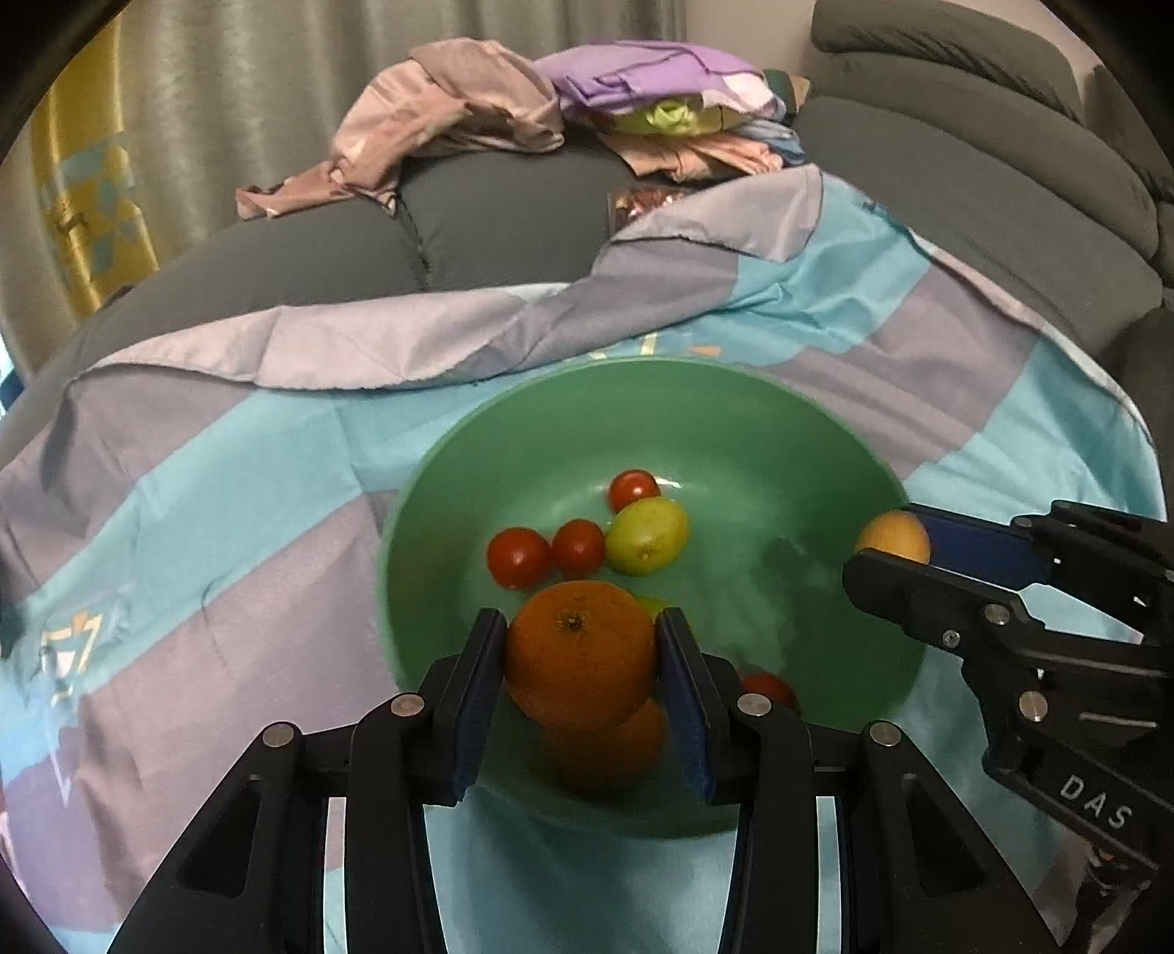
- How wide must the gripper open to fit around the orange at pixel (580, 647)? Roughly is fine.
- I'd estimate 37 mm.
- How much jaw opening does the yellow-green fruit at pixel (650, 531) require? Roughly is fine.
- 41 mm wide.
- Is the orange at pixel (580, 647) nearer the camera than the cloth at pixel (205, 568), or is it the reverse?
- Pretty sure it's the orange.
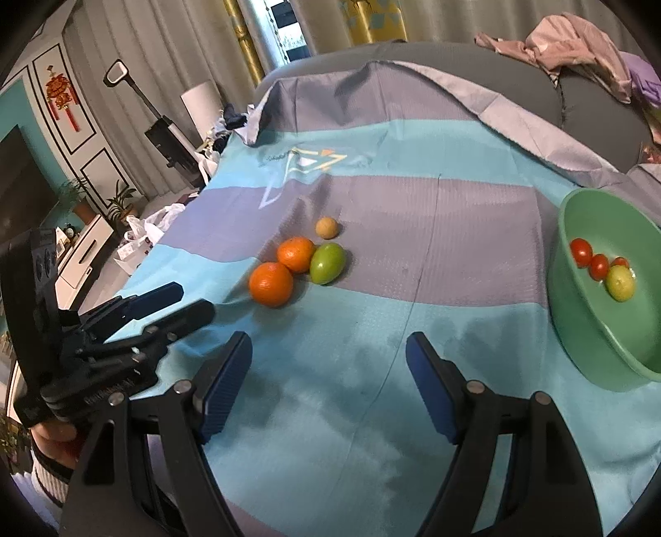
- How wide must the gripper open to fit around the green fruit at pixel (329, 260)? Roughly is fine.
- I'd estimate 32 mm.
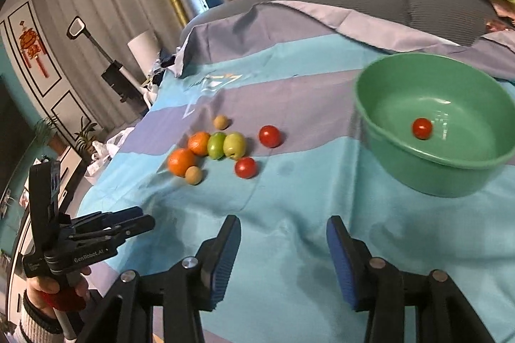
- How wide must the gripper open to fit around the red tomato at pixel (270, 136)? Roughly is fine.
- I'd estimate 30 mm.
